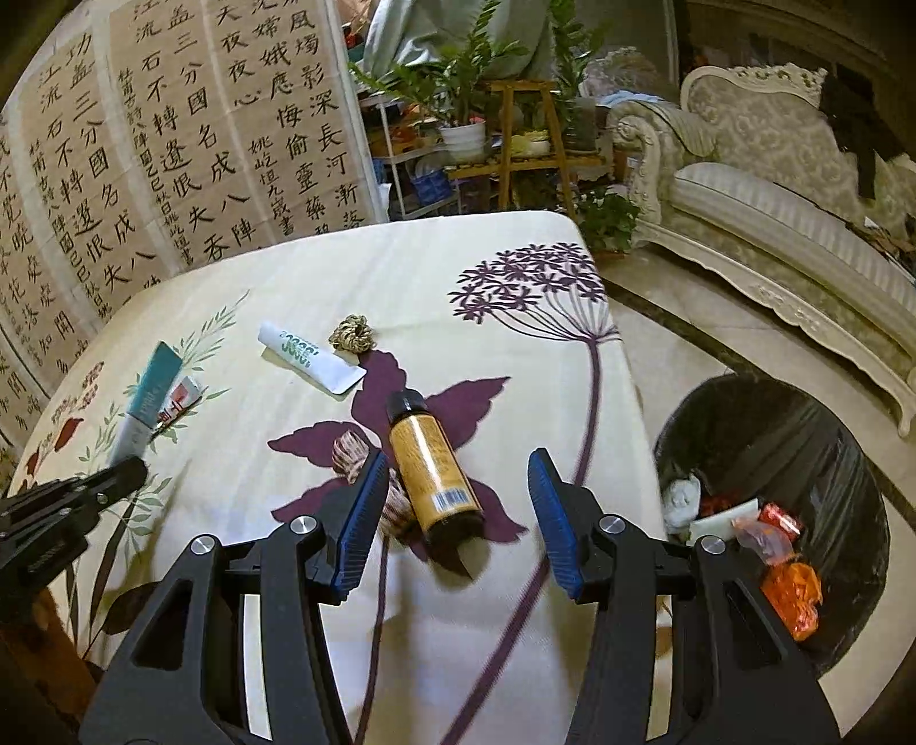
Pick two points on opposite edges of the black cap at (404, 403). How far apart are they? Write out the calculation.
Real size ≈ 1.8 cm
Edges: (386, 410), (423, 398)
Size in the image = √((423 - 386)² + (410 - 398)²) = 39 px
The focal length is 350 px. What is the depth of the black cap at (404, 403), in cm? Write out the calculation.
Depth = focal length · real size / size in the image = 350 · 1.8 / 39 = 16.2 cm
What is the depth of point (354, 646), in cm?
9.9
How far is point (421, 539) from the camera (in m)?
0.130
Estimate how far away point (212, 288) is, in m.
0.349
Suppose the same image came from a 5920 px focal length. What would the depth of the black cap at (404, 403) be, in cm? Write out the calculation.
Depth = focal length · real size / size in the image = 5920 · 1.8 / 39 = 273.2 cm
